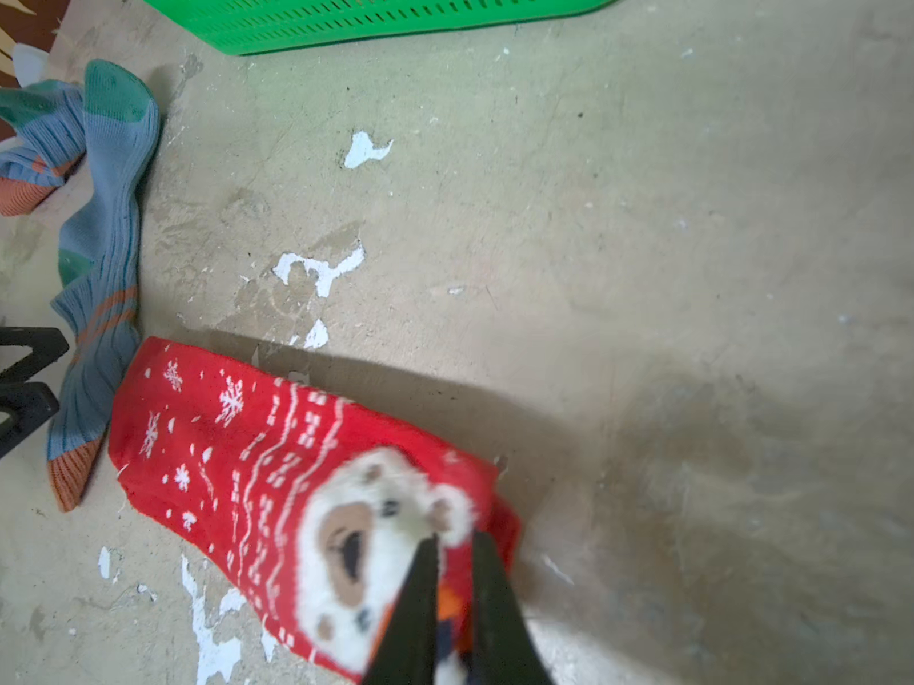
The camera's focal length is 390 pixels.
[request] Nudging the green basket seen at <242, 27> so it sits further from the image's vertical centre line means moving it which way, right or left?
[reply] left
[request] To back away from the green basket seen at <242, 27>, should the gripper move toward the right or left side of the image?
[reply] right
